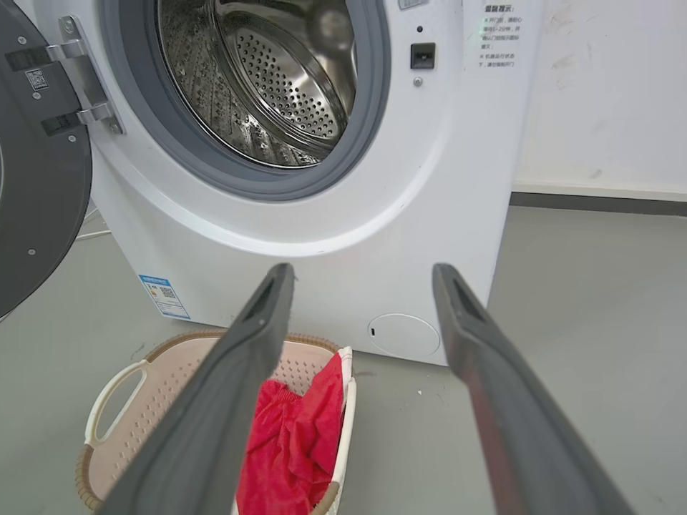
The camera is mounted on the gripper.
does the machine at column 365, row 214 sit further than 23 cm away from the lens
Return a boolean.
true
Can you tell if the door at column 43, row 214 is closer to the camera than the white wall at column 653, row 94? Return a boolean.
true
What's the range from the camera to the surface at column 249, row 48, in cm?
73.1 cm
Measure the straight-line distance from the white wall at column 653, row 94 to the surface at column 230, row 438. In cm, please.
106.1 cm
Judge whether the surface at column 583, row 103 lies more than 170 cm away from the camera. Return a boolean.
false
